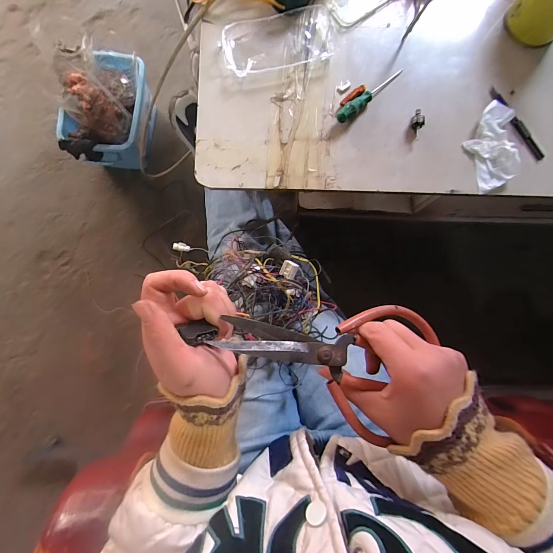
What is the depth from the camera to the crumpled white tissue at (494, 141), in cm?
47.1
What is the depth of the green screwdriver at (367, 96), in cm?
47.4
